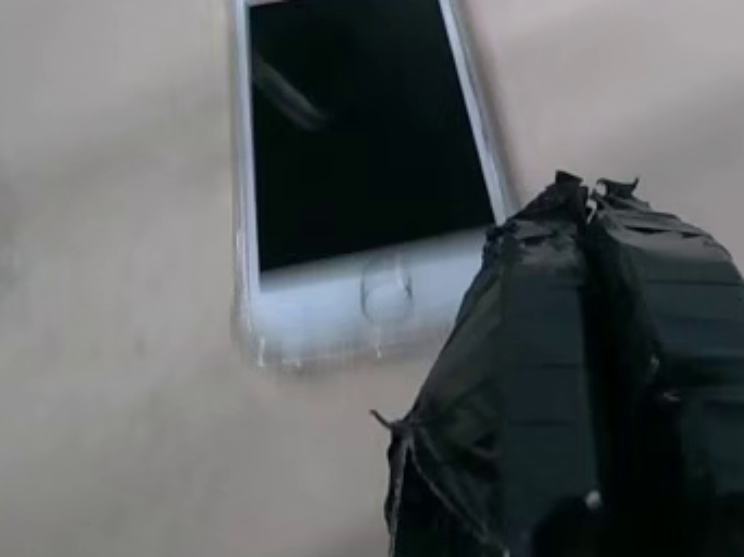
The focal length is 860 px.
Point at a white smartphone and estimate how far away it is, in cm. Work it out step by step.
Pixel: (369, 187)
Opposite edges: (235, 152), (497, 148)
Size in the image = sqrt((497 - 235)^2 + (152 - 148)^2) = 262 px
Actual size ≈ 6.4 cm
Depth = focal length * actual size / size in the image = 860 * 6.4 / 262 = 21.0 cm
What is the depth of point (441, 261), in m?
0.190
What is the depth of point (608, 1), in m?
0.240
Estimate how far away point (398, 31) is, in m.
0.233
